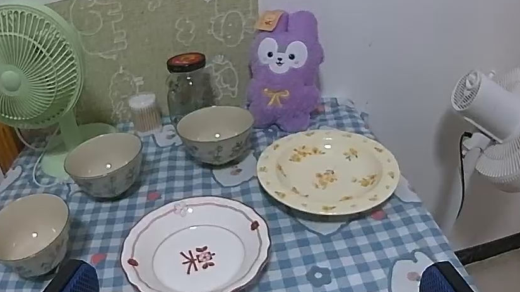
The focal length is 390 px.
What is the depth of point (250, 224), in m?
0.469
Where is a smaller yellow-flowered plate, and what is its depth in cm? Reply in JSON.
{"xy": [328, 170], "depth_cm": 58.7}
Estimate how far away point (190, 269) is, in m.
0.438
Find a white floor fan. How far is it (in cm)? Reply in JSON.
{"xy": [514, 125], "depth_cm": 66.8}
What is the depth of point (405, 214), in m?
0.495
